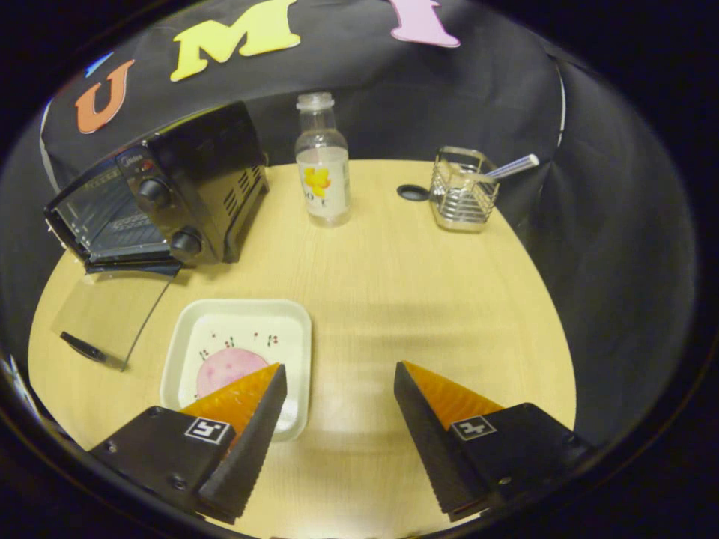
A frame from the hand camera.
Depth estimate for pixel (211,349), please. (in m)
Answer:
It's about 0.178 metres away.
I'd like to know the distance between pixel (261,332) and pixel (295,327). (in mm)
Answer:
~31 millimetres
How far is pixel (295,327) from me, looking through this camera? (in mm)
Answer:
About 200 millimetres from the camera.
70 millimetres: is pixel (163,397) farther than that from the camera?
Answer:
yes
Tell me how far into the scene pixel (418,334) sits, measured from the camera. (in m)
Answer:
The depth is 0.201 metres.
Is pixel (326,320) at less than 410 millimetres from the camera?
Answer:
yes
